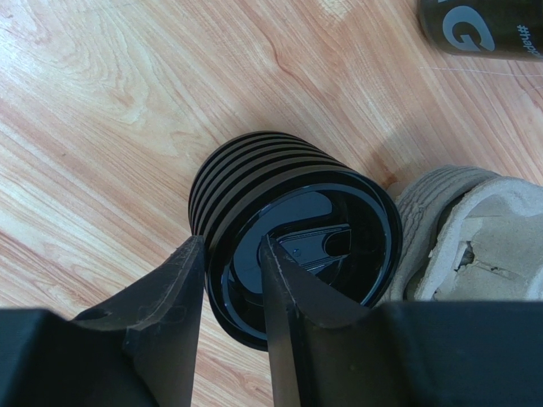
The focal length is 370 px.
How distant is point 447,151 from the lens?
277 mm

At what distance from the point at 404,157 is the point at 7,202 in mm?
252

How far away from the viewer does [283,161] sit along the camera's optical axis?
0.16m

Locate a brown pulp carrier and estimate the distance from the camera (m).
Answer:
[488, 229], 0.249 m

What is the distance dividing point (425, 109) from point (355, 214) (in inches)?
5.24

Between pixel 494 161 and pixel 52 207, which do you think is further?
pixel 494 161

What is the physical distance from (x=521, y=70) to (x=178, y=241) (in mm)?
269

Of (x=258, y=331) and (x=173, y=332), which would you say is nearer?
(x=173, y=332)

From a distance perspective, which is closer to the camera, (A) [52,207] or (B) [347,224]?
(B) [347,224]

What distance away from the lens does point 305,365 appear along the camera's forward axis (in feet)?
0.18

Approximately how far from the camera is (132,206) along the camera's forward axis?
0.21 m

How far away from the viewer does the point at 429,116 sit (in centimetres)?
26.2

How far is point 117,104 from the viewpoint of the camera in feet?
0.62

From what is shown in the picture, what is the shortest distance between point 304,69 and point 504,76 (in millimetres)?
153

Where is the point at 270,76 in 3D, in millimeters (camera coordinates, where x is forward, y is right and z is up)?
(215, -1, 75)

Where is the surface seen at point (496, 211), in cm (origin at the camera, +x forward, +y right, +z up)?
(21.9, 12.6, -0.5)

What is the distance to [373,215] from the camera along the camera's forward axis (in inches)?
6.41

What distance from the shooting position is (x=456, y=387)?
0.103ft
